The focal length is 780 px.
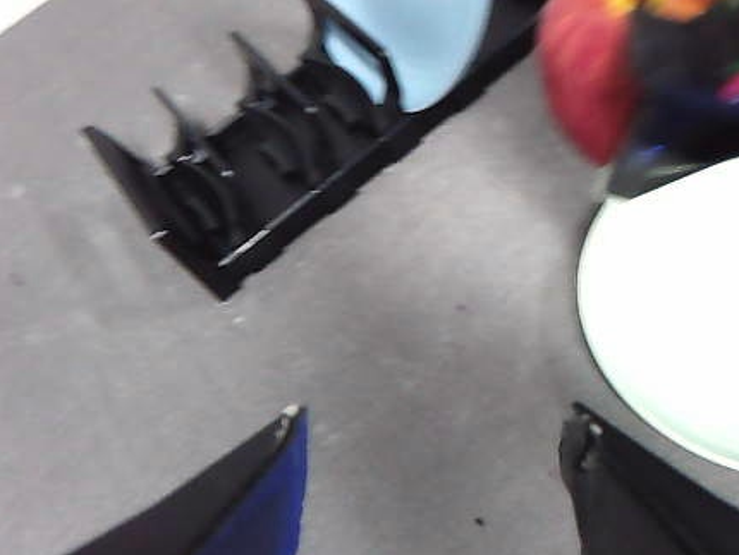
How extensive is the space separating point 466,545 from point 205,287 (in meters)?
0.228

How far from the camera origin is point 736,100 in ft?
0.715

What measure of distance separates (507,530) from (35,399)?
31.7 centimetres

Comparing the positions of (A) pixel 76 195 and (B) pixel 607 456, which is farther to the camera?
(A) pixel 76 195

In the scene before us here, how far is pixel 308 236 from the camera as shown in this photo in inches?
20.42

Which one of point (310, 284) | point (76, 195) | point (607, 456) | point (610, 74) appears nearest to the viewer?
point (607, 456)

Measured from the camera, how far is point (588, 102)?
0.259m

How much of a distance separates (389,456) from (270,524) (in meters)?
0.325

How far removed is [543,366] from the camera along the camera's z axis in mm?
421

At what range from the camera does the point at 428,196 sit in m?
0.502

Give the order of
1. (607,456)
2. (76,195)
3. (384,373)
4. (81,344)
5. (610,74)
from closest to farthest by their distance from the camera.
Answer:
(607,456) < (610,74) < (384,373) < (81,344) < (76,195)

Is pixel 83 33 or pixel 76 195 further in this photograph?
pixel 83 33

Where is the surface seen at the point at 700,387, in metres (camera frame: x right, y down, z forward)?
(0.167, 0.056, 0.384)

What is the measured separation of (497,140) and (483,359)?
155 mm

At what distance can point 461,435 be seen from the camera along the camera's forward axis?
41.8 centimetres

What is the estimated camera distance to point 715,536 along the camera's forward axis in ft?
0.275

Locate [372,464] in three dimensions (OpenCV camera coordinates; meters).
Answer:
(0.002, 0.102, 0.427)

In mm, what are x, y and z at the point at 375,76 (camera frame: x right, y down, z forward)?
(4, -136, 527)

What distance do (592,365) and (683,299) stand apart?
0.061 m

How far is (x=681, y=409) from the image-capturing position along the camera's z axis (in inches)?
14.96

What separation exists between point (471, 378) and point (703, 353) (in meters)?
0.124

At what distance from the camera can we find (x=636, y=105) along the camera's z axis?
23.8 cm

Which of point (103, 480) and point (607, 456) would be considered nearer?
point (607, 456)
